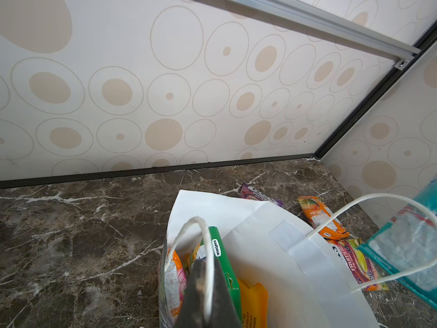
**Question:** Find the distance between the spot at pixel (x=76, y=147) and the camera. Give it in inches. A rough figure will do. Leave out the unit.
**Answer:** 16

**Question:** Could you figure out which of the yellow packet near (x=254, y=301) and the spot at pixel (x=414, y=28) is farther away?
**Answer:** spot at pixel (x=414, y=28)

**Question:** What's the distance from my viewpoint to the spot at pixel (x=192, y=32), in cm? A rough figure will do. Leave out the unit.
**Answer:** 35

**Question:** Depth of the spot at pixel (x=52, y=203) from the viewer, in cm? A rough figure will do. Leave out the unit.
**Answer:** 38

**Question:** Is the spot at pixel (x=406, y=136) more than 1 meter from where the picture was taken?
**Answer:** No

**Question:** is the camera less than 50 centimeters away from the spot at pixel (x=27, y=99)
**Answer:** Yes

